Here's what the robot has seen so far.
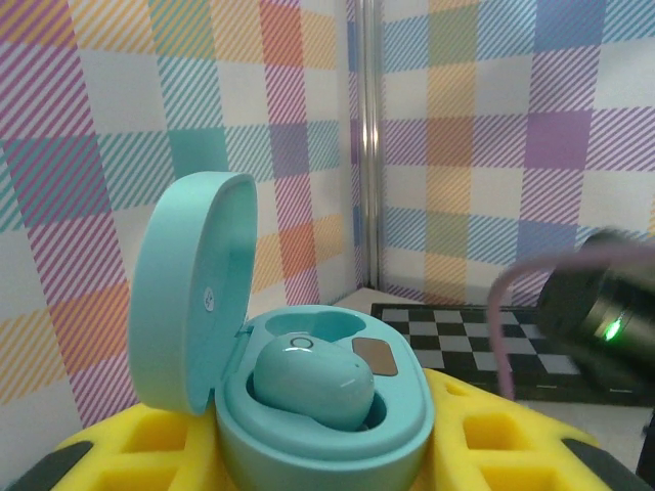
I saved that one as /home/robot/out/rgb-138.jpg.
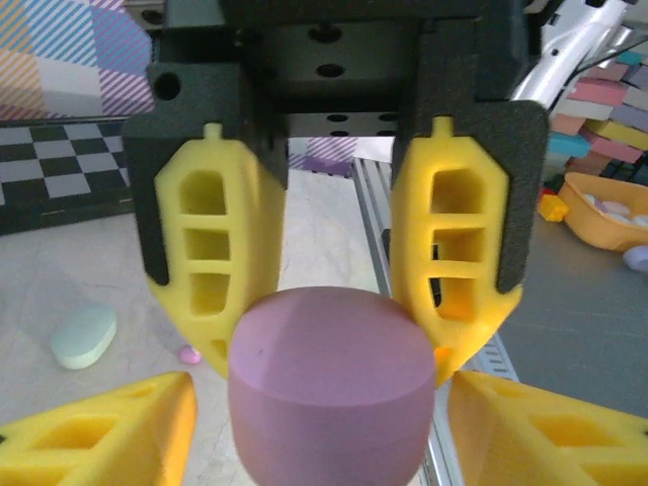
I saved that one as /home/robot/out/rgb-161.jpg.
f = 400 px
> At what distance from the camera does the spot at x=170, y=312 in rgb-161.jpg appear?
The photo places the spot at x=170, y=312 in rgb-161.jpg at a depth of 9.3 cm.
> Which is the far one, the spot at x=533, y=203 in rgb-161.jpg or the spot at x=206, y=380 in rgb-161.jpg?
For the spot at x=533, y=203 in rgb-161.jpg versus the spot at x=206, y=380 in rgb-161.jpg, the deeper object is the spot at x=206, y=380 in rgb-161.jpg.
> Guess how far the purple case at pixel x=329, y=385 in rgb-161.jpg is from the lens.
Relative to the camera, the purple case at pixel x=329, y=385 in rgb-161.jpg sits at a depth of 6.6 cm.
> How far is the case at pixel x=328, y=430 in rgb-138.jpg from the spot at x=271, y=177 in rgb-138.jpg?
The distance separating the case at pixel x=328, y=430 in rgb-138.jpg and the spot at x=271, y=177 in rgb-138.jpg is roughly 62.0 cm.
